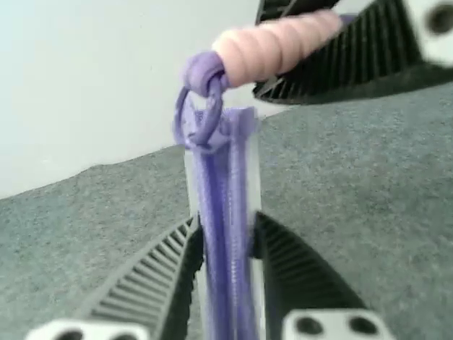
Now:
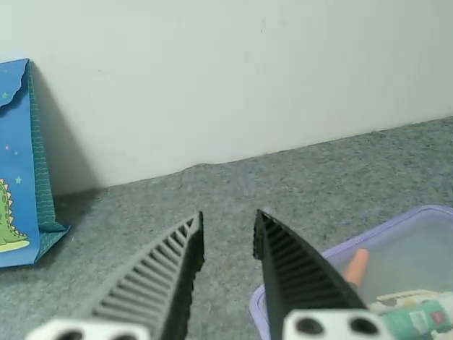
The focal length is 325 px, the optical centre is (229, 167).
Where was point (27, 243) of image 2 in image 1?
out of view
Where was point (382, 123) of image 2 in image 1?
[265, 111]
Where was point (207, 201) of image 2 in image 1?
[107, 203]
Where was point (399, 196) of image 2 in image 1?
[280, 175]
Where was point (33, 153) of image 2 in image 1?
out of view
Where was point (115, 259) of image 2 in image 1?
[10, 279]
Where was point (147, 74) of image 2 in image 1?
[21, 77]
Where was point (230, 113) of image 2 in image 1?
[121, 111]
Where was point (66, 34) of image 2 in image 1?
out of view
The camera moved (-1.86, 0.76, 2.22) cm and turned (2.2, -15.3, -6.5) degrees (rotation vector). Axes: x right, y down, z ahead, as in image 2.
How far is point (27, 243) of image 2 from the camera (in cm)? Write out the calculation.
Match in image 1: out of view, so can't triangulate
Estimated depth ~ 40.2 cm
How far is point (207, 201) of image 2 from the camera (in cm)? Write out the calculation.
Match in image 1: (107, 203)
Lens distortion: small
With the camera's turn undone = (107, 203) rotated by (-2.2, 15.3, 6.5) degrees = (195, 205)
Parallax in x = 195 - 207 = -12 px
Pixels from centre = 195 - 229 = -34 px
Depth = (focal length * move right - pixels from centre * move ahead) / parallax = (325 * (-1.86) - (-34) * 2.22) / (-12) = (-604.5 - (-75.48)) / (-12) = -529.02 / (-12) = 44.1 cm
